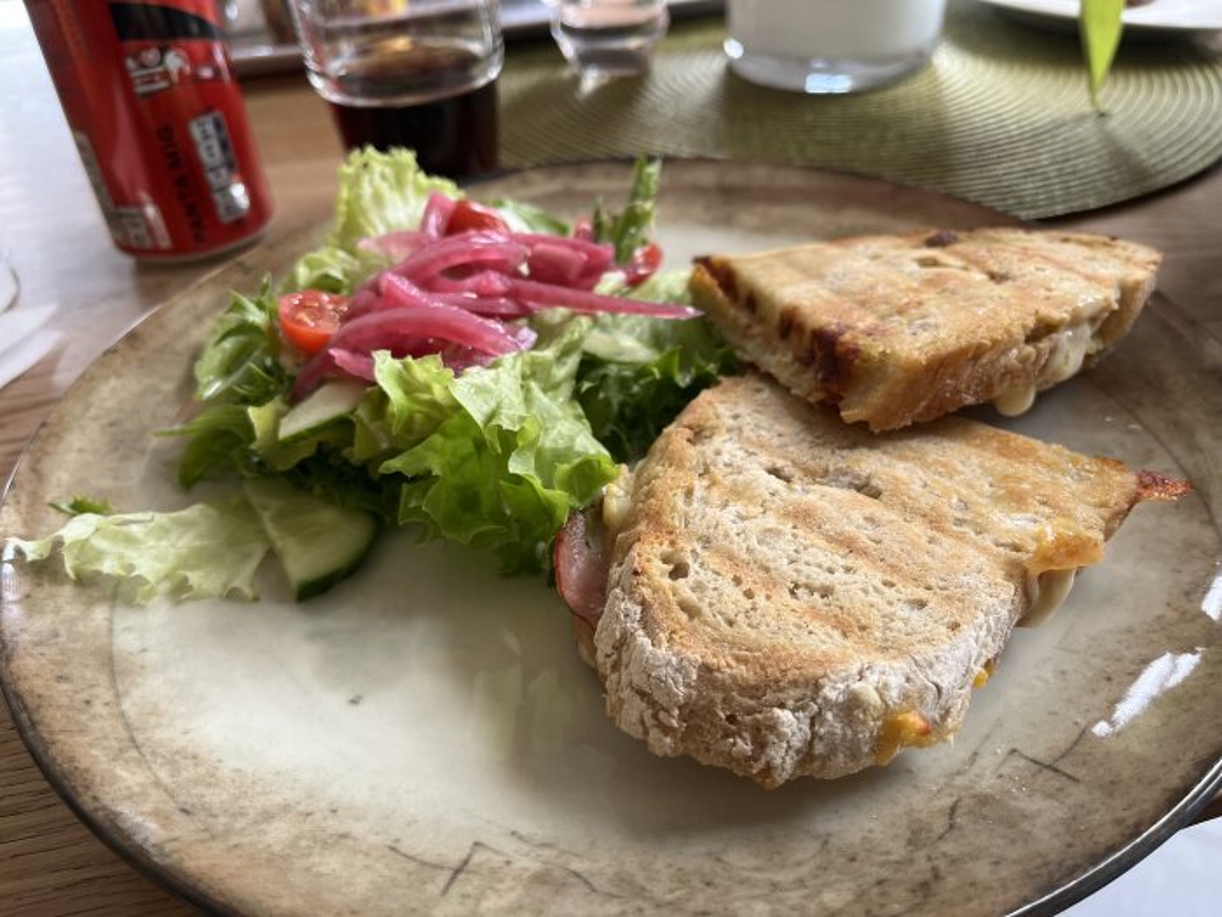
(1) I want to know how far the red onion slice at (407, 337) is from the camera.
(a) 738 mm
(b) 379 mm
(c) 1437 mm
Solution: b
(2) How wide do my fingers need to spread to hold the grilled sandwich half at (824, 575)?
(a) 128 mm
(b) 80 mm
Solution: b
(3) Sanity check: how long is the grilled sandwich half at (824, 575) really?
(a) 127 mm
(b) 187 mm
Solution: a
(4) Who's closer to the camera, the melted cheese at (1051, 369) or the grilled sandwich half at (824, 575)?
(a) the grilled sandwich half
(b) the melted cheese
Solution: a
